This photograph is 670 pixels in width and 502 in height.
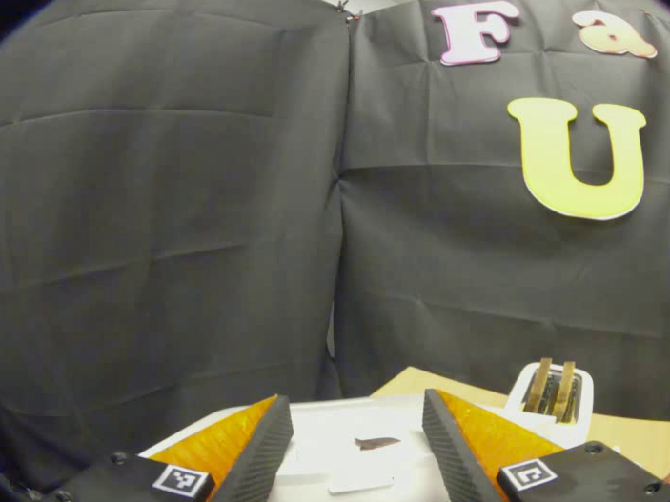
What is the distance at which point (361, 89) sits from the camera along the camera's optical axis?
2.739ft

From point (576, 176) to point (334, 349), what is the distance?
0.94 meters

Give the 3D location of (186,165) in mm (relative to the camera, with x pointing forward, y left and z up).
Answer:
(657, 365, 242)

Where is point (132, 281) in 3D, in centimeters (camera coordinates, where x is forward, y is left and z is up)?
(60.9, 48.4, -7.3)

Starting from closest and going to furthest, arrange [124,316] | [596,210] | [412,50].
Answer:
[596,210] < [124,316] < [412,50]

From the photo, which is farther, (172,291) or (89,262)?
(172,291)

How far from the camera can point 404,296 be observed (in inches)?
32.09

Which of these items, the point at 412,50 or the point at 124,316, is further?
the point at 412,50

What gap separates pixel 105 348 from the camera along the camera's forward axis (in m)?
0.56

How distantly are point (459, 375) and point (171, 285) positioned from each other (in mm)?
804

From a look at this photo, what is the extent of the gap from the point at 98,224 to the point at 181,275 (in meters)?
0.26

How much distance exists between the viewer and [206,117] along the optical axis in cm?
66.2

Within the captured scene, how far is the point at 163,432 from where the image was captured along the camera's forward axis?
0.65 metres

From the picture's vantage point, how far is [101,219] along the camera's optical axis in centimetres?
54.7

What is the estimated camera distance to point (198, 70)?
0.62 m

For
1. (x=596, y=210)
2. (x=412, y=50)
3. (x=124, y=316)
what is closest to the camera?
(x=596, y=210)

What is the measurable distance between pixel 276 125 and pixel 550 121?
701mm

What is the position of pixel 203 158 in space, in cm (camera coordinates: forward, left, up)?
(67.9, 32.9, 26.5)

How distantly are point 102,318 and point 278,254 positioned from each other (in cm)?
51.4

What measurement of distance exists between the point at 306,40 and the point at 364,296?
3.180ft

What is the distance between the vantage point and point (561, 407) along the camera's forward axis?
282 millimetres

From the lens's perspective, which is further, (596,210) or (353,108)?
(353,108)

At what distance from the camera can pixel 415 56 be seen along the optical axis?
70.6cm
